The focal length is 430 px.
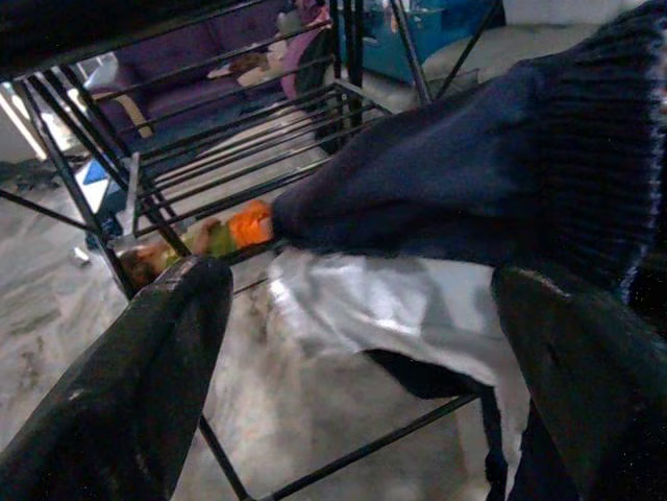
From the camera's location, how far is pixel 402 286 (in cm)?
17.1

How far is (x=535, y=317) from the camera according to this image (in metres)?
0.084

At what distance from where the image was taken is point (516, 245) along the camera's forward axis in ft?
0.366

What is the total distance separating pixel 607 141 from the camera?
0.085m

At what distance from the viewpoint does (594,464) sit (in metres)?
0.067

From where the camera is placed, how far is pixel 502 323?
98 mm

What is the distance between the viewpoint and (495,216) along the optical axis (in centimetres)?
11.2

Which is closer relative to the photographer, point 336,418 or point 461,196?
point 461,196

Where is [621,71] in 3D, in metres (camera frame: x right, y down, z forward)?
(0.054, -0.034, 0.080)

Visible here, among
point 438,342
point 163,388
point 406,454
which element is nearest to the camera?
point 163,388

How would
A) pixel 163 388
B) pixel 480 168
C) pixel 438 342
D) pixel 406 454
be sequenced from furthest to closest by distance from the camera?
pixel 406 454 > pixel 438 342 > pixel 480 168 > pixel 163 388

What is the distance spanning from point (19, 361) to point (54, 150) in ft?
2.708

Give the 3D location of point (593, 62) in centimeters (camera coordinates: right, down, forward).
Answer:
(5.2, -3.8, 8.5)

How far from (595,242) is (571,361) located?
0.034 metres

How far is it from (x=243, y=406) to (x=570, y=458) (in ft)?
2.809

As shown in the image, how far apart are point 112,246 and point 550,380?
1.918 ft

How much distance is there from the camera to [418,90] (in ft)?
1.679

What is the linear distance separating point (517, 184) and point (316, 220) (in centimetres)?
9.0

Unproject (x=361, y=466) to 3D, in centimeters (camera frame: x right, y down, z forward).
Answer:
(4.2, 36.0, 71.3)

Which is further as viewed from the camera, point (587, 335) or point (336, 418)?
point (336, 418)

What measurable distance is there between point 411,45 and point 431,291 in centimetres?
42.4

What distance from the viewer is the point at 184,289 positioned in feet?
0.254

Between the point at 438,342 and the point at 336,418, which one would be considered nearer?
the point at 438,342
